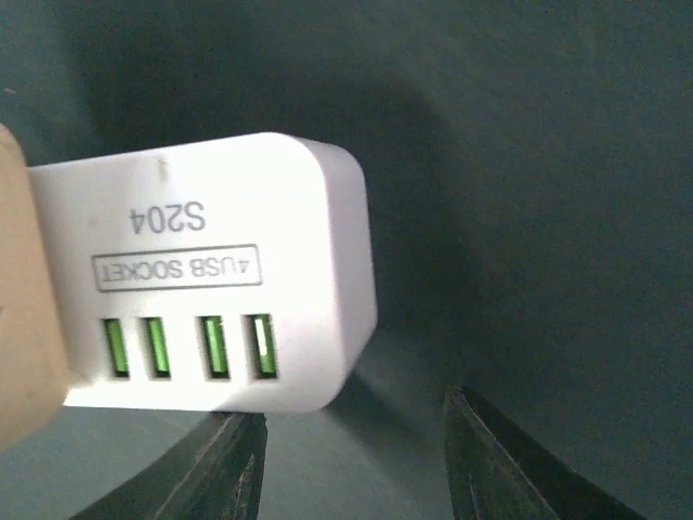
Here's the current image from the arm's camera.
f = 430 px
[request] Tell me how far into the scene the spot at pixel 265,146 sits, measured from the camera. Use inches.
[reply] 2.5 inches
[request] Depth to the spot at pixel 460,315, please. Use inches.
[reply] 3.7 inches
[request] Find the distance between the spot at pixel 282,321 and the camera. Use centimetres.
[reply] 6.9 centimetres
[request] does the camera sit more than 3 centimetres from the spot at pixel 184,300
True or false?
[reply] True
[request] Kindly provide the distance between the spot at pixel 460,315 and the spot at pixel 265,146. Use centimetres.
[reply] 5.7 centimetres
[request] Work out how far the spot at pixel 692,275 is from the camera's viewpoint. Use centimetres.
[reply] 8.3 centimetres
